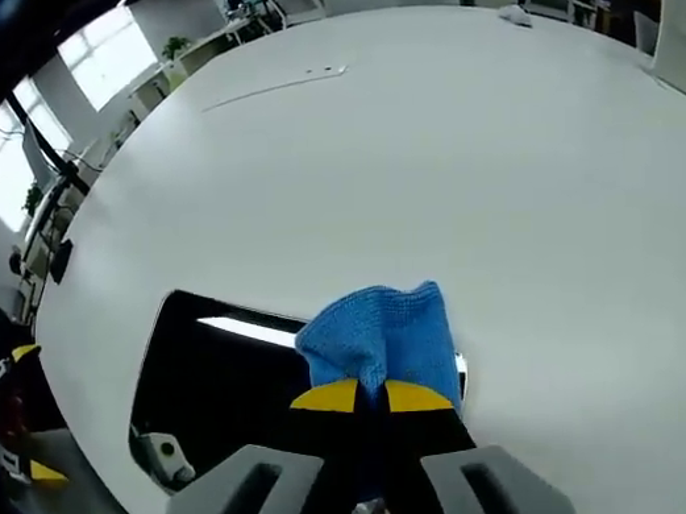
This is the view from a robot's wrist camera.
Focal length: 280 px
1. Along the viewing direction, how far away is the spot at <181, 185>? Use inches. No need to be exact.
12 inches
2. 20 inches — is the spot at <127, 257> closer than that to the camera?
yep
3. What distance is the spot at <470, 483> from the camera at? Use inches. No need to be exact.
2 inches
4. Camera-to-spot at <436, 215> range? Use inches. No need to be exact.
7 inches
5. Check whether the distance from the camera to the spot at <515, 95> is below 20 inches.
yep
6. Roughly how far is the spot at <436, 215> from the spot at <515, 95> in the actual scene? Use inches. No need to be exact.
8 inches
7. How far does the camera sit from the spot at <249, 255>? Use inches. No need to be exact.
8 inches
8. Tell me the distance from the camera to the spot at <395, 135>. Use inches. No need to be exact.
9 inches
